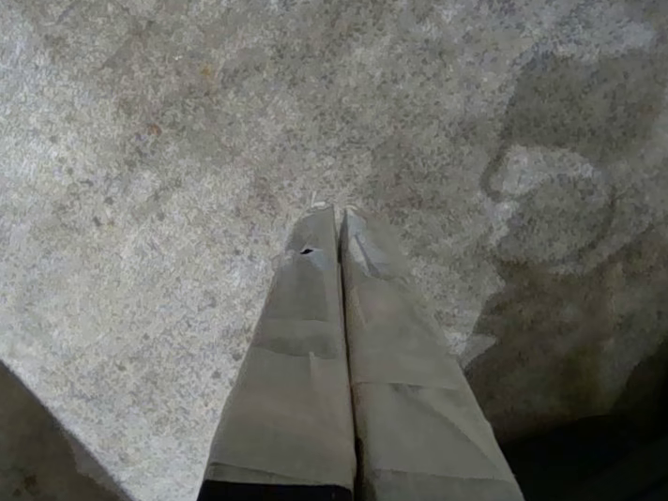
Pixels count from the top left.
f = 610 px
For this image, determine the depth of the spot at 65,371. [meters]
~0.505 m
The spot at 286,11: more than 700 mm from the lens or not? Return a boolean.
false
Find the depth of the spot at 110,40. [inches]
~16.9 in
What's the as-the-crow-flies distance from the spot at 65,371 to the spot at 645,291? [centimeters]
~48.6 cm
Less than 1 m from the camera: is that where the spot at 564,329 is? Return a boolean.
true
